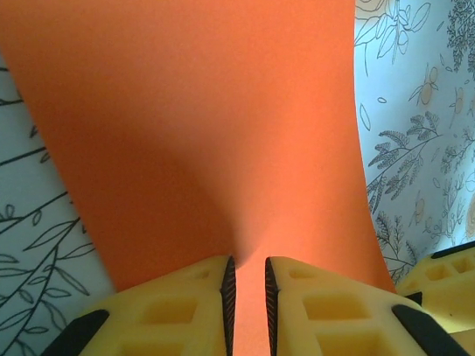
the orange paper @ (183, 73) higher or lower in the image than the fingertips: Higher.
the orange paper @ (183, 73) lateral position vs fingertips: 16 mm to the left.
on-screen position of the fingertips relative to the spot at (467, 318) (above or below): Above.
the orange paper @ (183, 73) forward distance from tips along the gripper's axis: 8 mm.
